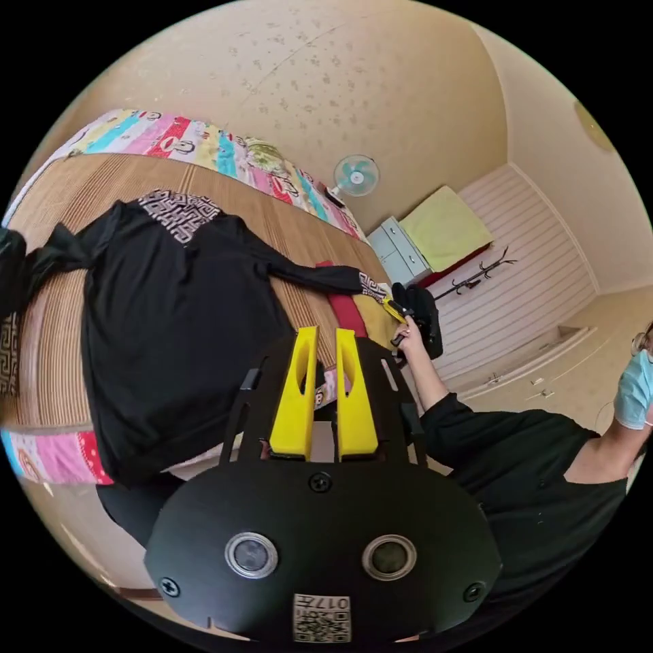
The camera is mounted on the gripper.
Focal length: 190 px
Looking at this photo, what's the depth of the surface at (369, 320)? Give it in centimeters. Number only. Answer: 61.6
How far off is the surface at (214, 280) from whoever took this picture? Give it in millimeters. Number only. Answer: 358
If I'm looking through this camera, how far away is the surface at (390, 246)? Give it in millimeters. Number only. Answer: 2252
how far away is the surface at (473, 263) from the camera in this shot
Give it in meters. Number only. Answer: 1.982
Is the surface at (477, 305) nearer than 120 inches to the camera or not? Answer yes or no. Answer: Yes
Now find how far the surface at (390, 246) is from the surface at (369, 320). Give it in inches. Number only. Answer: 80.7
